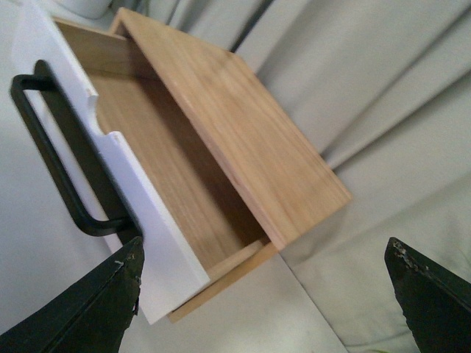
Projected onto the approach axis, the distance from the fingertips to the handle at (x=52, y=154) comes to 12.9 centimeters.
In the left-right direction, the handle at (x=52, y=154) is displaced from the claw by 15.1 centimeters left.
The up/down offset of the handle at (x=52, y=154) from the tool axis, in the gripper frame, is 2.6 centimeters down.
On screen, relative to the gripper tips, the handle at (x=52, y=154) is higher.
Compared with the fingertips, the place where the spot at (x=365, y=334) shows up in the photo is lower.
